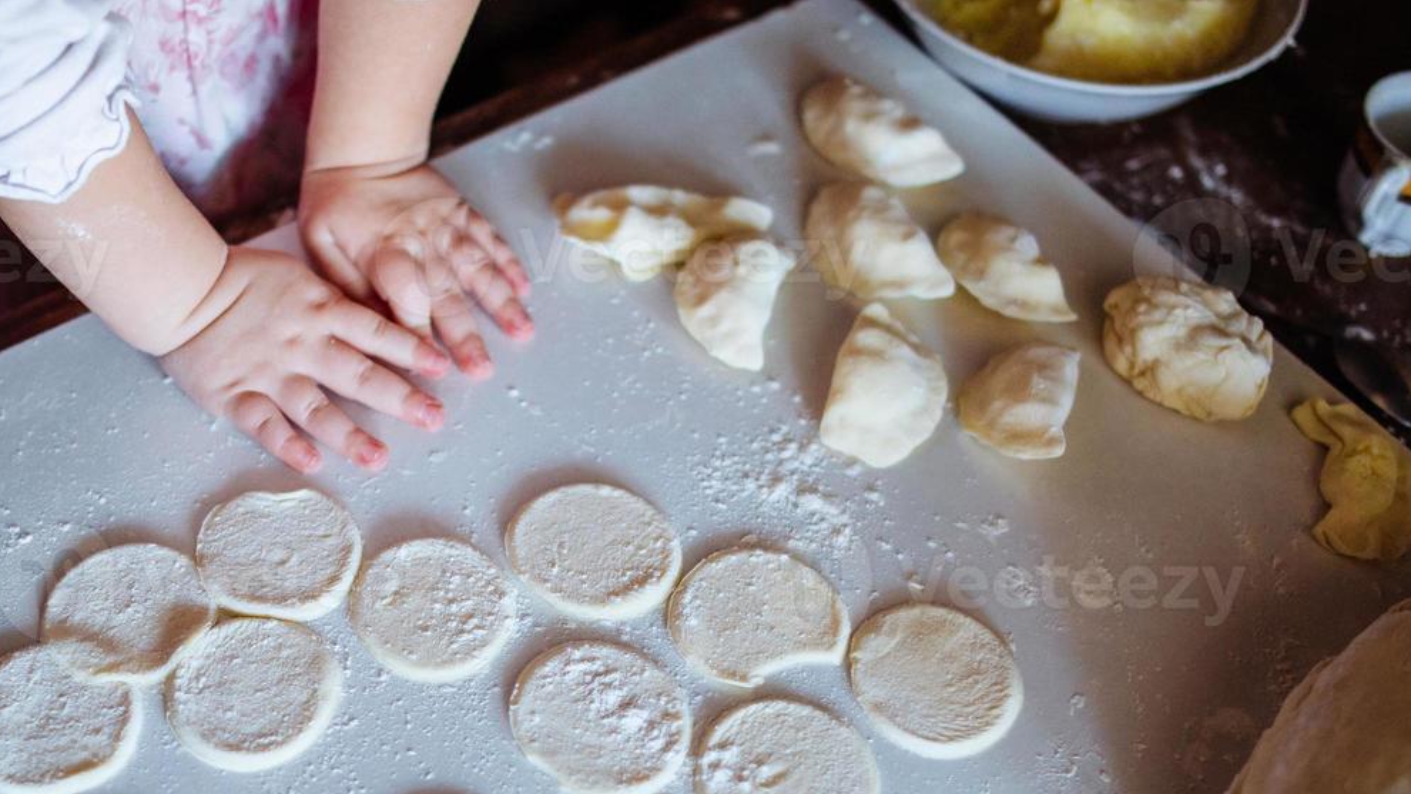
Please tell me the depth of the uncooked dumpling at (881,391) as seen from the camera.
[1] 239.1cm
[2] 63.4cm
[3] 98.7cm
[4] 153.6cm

[2] 63.4cm

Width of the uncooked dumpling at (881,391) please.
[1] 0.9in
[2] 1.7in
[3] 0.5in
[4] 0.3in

[2] 1.7in

